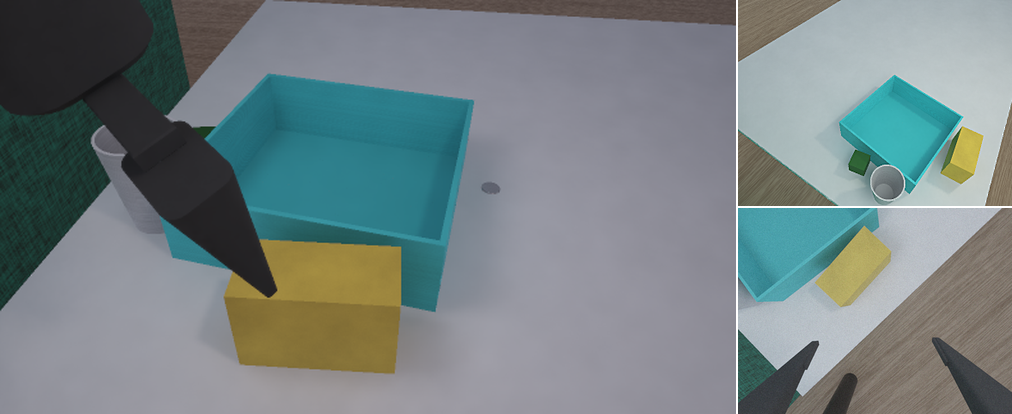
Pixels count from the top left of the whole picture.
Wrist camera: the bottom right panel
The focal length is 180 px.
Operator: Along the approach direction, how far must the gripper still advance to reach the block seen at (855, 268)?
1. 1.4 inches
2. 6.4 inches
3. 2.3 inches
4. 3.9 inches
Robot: 2. 6.4 inches
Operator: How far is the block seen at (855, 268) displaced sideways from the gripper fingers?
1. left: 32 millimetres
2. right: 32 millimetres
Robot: 1. left: 32 millimetres
